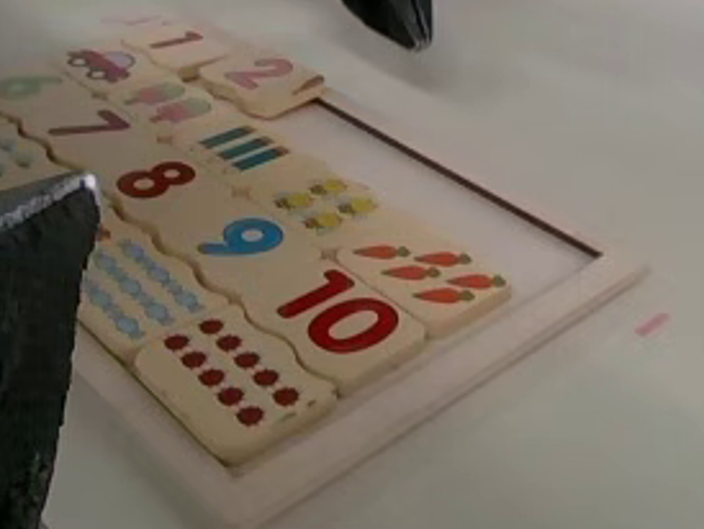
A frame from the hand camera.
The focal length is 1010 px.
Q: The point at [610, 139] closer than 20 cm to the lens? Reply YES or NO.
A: NO
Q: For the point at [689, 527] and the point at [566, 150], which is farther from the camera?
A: The point at [566, 150]
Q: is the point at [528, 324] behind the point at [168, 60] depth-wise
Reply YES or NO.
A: NO
